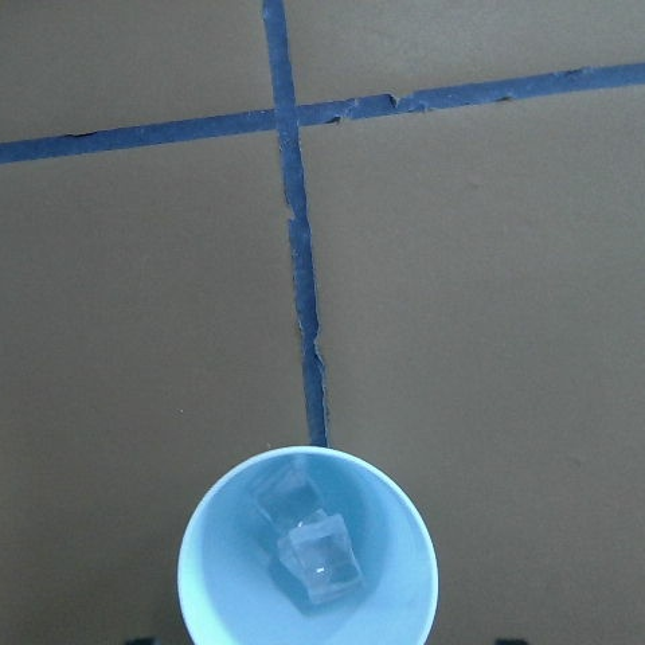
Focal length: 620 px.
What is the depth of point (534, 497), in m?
0.264
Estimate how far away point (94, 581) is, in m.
0.272
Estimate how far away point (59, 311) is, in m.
0.283
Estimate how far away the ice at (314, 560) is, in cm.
25.8
